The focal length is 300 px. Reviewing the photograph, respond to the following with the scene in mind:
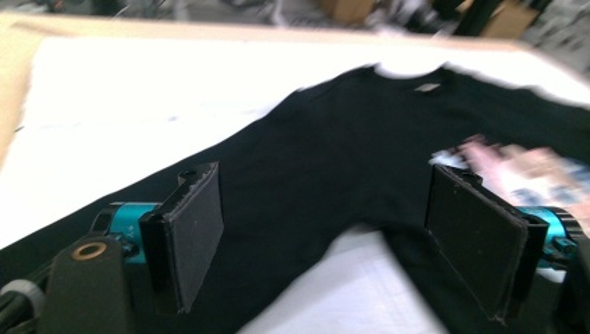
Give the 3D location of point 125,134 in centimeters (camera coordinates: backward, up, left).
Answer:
(-22.5, 2.5, 12.7)

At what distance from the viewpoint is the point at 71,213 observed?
0.172 m

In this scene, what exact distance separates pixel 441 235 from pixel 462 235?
1.1 centimetres

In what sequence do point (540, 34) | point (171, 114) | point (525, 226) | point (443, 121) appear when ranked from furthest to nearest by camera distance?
1. point (540, 34)
2. point (443, 121)
3. point (171, 114)
4. point (525, 226)

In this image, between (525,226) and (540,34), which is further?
(540,34)

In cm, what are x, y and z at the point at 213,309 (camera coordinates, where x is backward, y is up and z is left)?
(-15.6, -7.4, 4.2)

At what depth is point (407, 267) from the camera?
0.638ft

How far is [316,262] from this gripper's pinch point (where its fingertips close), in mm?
90

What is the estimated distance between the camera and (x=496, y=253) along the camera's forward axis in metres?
0.071

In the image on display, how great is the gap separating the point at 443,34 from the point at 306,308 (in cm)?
256.5

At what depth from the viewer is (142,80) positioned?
0.895ft

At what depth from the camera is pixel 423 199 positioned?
9.16 inches

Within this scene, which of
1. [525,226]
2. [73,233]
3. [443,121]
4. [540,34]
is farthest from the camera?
[540,34]

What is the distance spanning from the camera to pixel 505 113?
0.380 meters

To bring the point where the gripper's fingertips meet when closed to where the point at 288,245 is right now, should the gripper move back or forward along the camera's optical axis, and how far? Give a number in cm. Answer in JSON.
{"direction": "forward", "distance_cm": 7.5}

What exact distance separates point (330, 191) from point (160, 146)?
0.426 ft

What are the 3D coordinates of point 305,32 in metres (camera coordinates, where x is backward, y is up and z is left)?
(-0.427, 0.190, -0.014)

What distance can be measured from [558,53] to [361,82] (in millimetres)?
3787

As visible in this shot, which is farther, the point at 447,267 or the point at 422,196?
the point at 422,196

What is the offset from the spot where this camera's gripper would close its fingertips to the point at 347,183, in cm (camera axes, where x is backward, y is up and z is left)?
(-11.5, -0.5, -3.0)

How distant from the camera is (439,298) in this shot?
184 mm

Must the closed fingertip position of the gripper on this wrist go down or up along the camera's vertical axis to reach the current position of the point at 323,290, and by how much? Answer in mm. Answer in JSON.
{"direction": "down", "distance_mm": 64}

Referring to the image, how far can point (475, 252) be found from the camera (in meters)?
0.078

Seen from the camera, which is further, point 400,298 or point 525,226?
point 400,298

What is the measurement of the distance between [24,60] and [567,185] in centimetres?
52.5

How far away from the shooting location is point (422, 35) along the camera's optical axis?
2.232 meters

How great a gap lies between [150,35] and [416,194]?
12.74 inches
